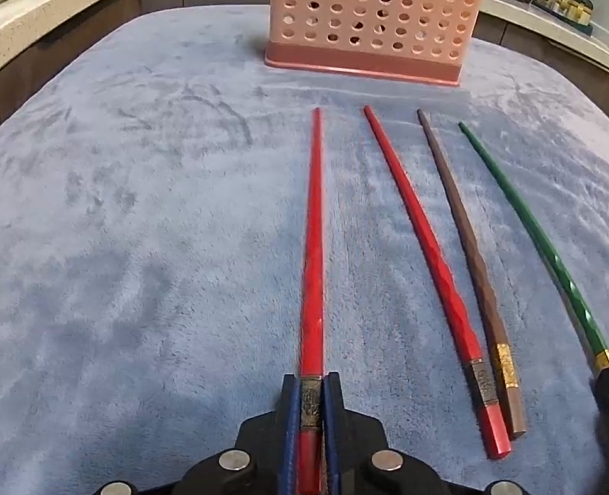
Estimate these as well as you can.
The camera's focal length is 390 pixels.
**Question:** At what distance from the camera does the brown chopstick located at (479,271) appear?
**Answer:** 16.8cm from the camera.

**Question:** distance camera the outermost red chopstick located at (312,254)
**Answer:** It's roughly 16.8cm from the lens.

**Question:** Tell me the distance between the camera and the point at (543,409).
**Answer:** I'd estimate 12.5cm.

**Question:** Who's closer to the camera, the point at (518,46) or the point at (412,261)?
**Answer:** That would be the point at (412,261).

